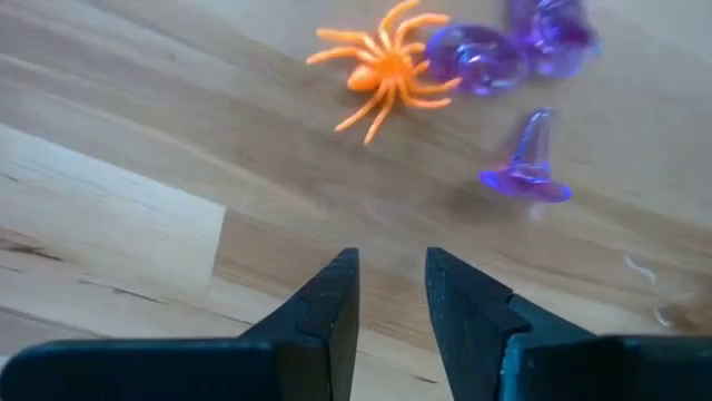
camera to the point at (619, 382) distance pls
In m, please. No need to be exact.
0.04 m
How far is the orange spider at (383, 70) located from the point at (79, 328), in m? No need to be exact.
0.17 m
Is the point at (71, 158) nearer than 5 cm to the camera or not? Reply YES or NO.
NO
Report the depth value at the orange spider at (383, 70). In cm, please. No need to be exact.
9 cm
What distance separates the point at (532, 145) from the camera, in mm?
96 mm
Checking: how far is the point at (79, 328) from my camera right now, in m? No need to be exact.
0.16 m
